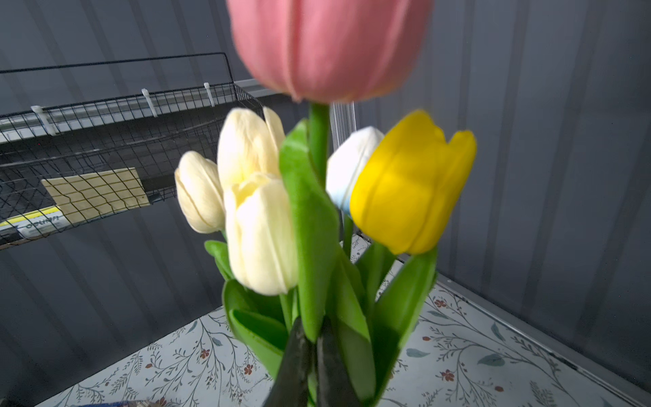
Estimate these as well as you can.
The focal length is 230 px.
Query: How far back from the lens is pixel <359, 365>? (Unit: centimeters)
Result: Roughly 8.2 centimeters from the viewpoint.
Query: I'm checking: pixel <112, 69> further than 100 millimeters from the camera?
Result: Yes.
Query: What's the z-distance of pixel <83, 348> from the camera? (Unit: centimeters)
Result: About 41.1 centimeters from the camera.
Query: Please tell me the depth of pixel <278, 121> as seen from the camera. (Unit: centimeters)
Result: It's about 10.1 centimeters away.
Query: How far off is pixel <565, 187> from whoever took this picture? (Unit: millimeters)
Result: Close to 263 millimeters.
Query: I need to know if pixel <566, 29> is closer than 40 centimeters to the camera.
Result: Yes.
